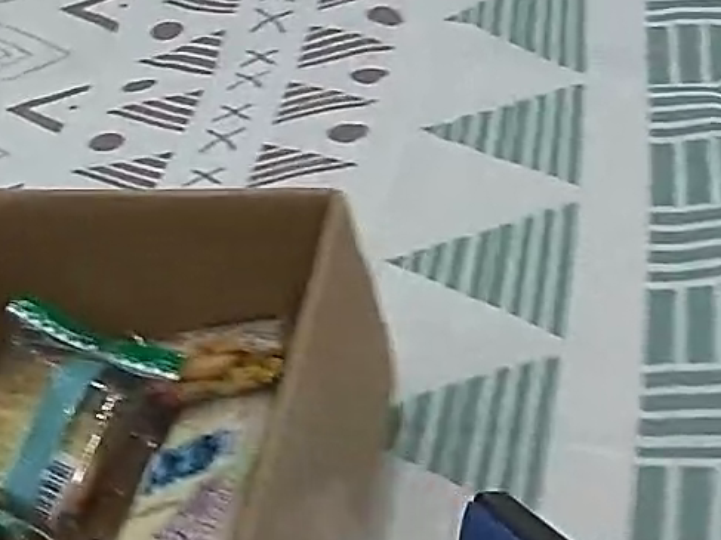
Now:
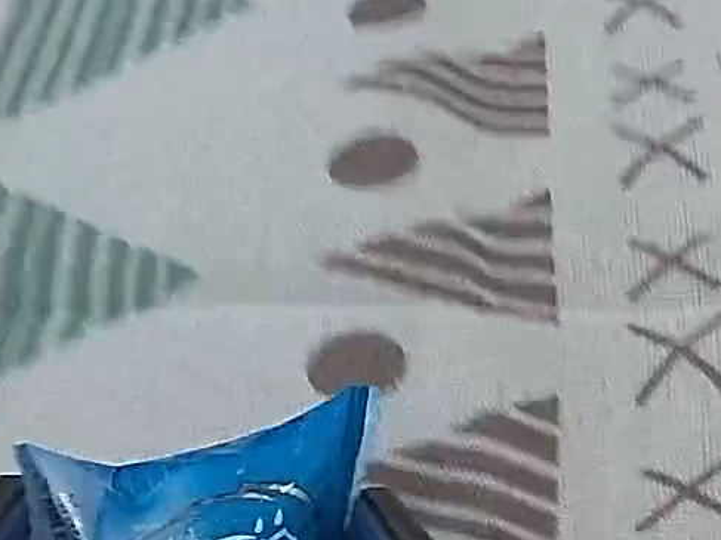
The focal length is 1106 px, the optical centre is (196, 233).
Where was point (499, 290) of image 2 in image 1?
out of view
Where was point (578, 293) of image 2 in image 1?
out of view
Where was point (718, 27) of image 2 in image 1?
out of view
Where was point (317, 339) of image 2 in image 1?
out of view
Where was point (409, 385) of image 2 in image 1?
out of view
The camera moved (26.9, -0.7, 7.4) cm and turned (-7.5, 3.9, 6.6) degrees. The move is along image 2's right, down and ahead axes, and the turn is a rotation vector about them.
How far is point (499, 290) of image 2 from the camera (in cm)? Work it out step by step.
Match in image 1: out of view, so can't triangulate
Depth ≈ 20.0 cm
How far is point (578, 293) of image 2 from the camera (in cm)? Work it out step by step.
Match in image 1: out of view, so can't triangulate
Depth ≈ 19.5 cm
